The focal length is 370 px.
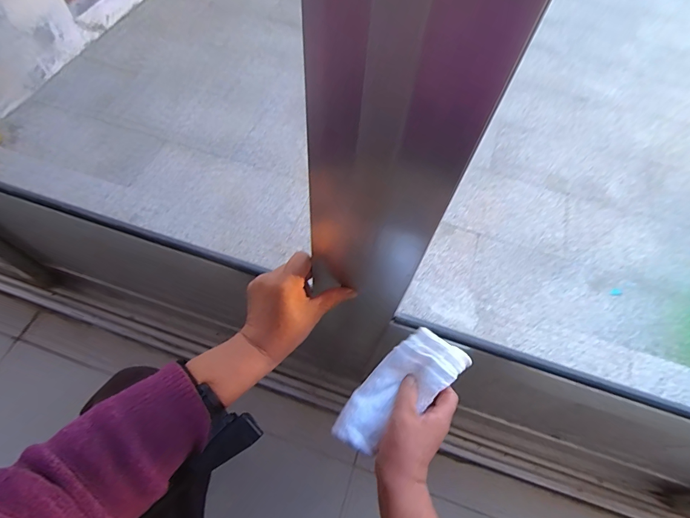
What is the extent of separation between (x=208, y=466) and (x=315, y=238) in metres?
0.242

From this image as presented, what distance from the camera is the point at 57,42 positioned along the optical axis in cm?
142.2

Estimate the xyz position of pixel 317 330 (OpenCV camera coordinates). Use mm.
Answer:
(-61, 158, 822)

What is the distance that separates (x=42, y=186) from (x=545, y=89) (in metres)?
1.900

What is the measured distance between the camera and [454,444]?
30.15 inches

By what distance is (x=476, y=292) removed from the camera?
1.138 metres

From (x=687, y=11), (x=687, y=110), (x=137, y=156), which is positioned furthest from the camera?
(x=687, y=11)

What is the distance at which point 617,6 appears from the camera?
2.004 metres

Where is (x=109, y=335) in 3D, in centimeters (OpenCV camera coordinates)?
(-55.2, 18.0, 87.5)

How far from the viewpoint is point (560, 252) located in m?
1.232

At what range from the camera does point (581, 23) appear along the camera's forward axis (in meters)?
1.862

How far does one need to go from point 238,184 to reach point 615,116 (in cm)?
154.2

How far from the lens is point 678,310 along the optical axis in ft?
3.741

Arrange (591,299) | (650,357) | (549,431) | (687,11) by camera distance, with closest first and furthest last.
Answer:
1. (549,431)
2. (650,357)
3. (591,299)
4. (687,11)

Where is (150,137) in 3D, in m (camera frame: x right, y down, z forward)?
(-0.712, -0.446, 1.363)

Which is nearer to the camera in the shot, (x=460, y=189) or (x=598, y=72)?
(x=460, y=189)

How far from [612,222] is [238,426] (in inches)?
55.60

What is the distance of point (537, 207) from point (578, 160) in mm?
325

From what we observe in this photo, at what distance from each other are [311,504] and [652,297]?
116.9 centimetres

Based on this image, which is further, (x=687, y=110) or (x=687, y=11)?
(x=687, y=11)

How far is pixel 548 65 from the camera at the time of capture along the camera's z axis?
5.548ft

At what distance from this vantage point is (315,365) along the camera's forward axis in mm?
823

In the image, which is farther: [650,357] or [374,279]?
[650,357]
